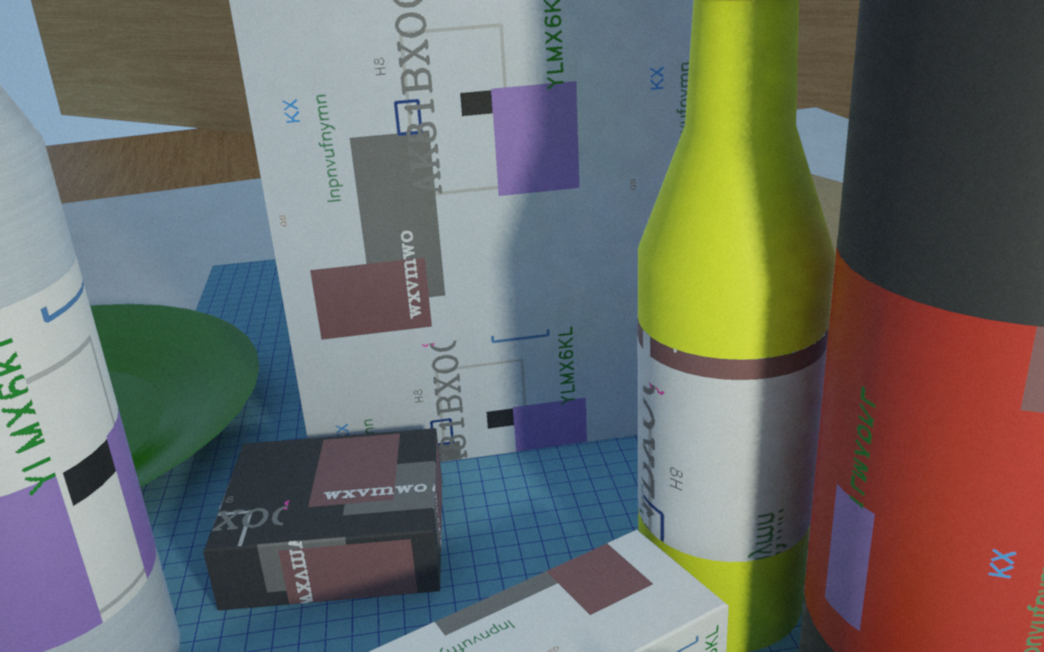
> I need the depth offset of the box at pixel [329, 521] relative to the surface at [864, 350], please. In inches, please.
5.0 in
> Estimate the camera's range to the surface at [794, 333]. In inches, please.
11.0 in
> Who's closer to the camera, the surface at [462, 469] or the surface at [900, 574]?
the surface at [900, 574]
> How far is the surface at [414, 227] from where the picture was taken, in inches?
15.5 in
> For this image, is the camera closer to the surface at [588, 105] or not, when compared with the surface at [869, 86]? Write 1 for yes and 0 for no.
0
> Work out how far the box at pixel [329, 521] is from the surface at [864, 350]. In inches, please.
8.4 in
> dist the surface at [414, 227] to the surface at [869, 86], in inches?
8.6 in
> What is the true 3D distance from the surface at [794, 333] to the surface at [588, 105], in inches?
5.9 in
